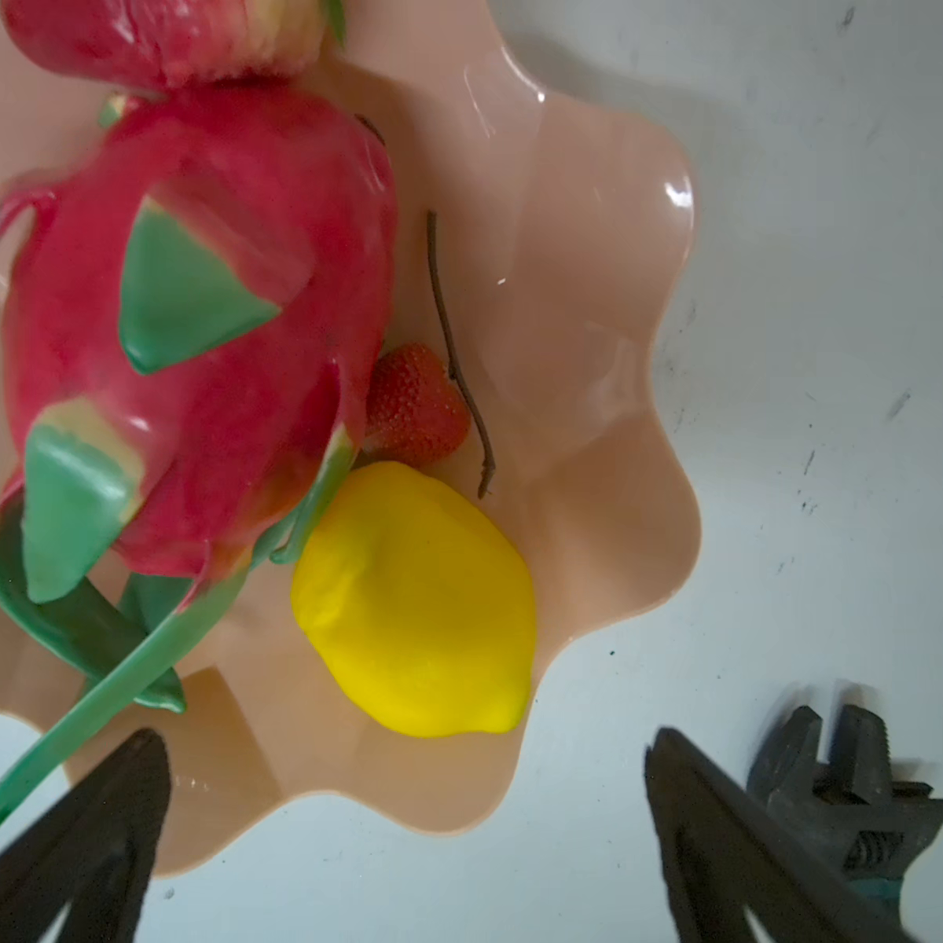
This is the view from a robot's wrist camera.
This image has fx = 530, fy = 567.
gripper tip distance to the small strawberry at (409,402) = 0.101 metres
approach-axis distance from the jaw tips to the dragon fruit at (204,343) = 0.040 metres
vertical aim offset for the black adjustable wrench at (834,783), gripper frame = Down: 0.141 metres
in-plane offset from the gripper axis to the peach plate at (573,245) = Right: 0.052 metres, then up: 0.071 metres
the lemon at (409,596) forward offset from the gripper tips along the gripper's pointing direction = 0.060 metres
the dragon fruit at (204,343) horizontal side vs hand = Left
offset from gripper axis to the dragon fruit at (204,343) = Left: 0.039 metres, then up: 0.061 metres
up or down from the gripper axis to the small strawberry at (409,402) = Up
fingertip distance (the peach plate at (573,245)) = 0.142 metres
